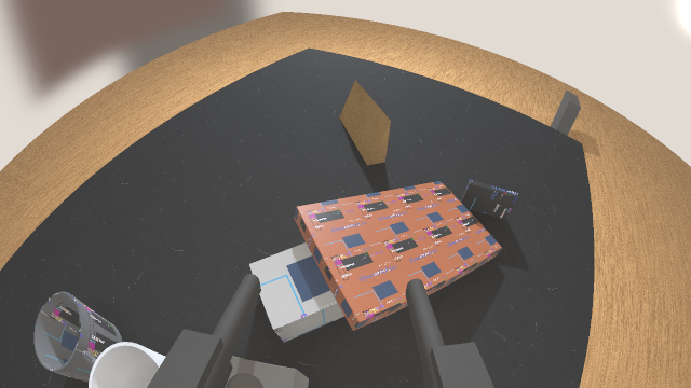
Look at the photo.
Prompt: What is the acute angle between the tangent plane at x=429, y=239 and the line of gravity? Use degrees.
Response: around 75 degrees

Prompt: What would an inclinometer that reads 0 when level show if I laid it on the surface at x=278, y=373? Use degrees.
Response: around 0 degrees

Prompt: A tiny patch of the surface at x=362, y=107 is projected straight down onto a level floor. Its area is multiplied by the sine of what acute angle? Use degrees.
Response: around 21 degrees

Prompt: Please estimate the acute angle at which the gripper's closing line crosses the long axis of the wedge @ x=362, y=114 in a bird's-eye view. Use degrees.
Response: around 70 degrees

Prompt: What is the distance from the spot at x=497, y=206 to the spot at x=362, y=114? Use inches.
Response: around 9.0 inches

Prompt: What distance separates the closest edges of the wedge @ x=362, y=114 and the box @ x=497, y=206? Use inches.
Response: around 4.7 inches

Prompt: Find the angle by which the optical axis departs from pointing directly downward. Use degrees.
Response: around 43 degrees

